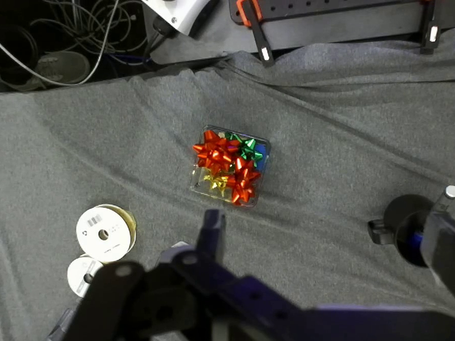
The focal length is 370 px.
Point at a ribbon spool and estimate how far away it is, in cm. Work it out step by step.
Location: (105, 224)
Opposite edges: (79, 219), (132, 246)
Span in pixels = √((132 − 79)² + (246 − 219)²) = 59 px
Physical span ≈ 11.1 cm
Depth = focal length × physical span ÷ span in pixels = 370 × 11.1 ÷ 59 = 69.6 cm
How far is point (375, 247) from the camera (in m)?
0.62
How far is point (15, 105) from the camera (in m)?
0.69
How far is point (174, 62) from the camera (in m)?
0.62
